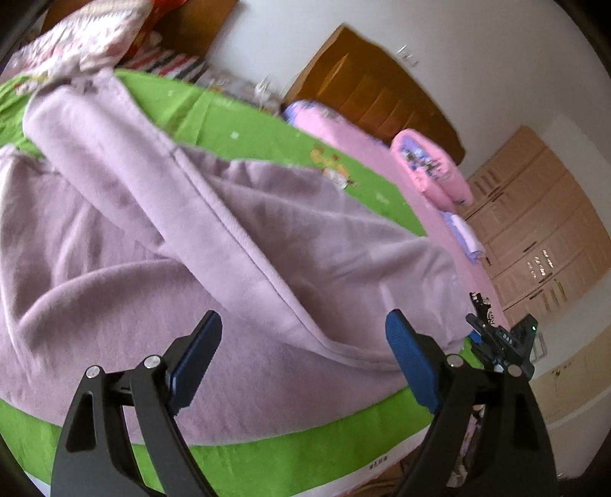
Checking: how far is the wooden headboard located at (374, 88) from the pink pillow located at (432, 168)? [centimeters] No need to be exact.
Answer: 66 cm
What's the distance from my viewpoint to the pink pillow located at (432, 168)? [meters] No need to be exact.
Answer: 1.28 m
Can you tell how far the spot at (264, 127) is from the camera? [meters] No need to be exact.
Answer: 0.39 m
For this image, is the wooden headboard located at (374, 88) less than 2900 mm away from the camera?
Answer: yes
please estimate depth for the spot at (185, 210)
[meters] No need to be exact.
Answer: 0.15 m
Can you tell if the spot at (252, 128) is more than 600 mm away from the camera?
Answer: no
